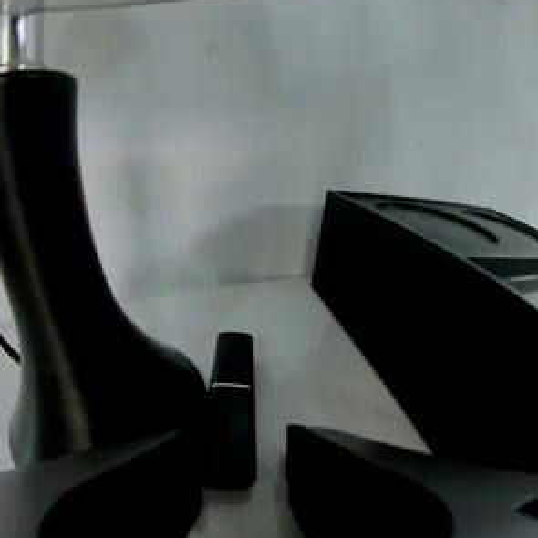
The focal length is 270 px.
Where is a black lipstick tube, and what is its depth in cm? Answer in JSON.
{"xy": [232, 400], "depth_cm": 11.3}
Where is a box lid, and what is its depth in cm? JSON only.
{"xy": [486, 331], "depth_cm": 8.2}
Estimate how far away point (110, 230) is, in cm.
18.9
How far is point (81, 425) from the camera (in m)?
0.08
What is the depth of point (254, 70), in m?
0.15
